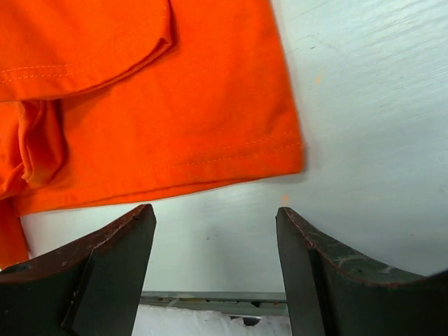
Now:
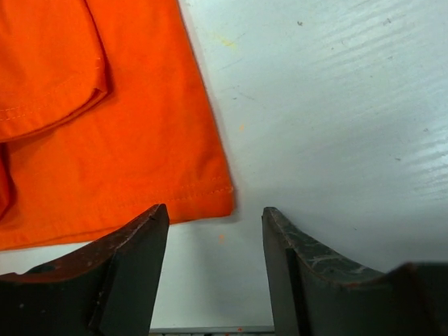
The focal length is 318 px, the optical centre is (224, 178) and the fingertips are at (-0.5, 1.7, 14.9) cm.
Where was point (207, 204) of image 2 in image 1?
[275, 161]
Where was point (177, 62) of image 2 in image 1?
[250, 9]
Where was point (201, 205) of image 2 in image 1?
[268, 162]
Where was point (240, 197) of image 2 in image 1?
[312, 153]
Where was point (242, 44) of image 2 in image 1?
out of view
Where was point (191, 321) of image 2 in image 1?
[241, 285]
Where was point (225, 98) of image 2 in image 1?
[302, 48]
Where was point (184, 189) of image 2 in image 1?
[249, 145]
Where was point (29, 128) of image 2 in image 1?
[87, 83]
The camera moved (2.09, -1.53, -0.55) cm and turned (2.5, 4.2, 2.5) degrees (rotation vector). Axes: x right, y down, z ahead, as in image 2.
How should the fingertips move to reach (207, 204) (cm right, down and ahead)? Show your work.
In image 1: (275, 161)
Lens distortion: small
With the camera's turn undone = (275, 161) rotated by (-2.5, -4.2, -2.5) degrees = (251, 173)
Disparity in x = 251 - 207 = 44 px
Pixels from centre = 251 - 224 = 27 px
Depth = (focal length · move right - pixels from centre · move ahead) / disparity = (318 · 2.09 - 27 · (-0.55)) / 44 = (664.62 - (-14.85)) / 44 = 679.47 / 44 = 15.4 cm
Right of the camera = (x - centre x) · depth / focal length = (207 - 224) · 15.4 / 318 = -0.8 cm
Down from the camera = (y - centre y) · depth / focal length = (204 - 178) · 15.4 / 318 = 1.3 cm
From the fingertips = (right, down, depth) - fingertips = (-0.8, 1.3, 15.4) - (-0.5, 1.7, 14.9) = (-0.3, -0.4, 0.5) cm
If I closed now, would that point be between the fingertips? maybe
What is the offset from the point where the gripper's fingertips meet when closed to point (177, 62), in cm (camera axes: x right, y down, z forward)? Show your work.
In image 1: (250, 9)
Lens distortion: small
With the camera's turn undone = (250, 9) rotated by (-2.5, -4.2, -2.5) degrees = (219, 26)
Disparity in x = 219 - 177 = 42 px
Pixels from centre = 219 - 224 = -5 px
Depth = (focal length · move right - pixels from centre · move ahead) / disparity = (318 · 2.09 - (-5) · (-0.55)) / 42 = (664.62 - 2.75) / 42 = 661.87 / 42 = 15.8 cm
Right of the camera = (x - centre x) · depth / focal length = (177 - 224) · 15.8 / 318 = -2.3 cm
Down from the camera = (y - centre y) · depth / focal length = (62 - 178) · 15.8 / 318 = -5.8 cm
From the fingertips = (right, down, depth) - fingertips = (-2.3, -5.8, 15.8) - (-0.5, 1.7, 14.9) = (-1.8, -7.5, 0.9) cm
If I closed now, would that point be between the fingertips? no
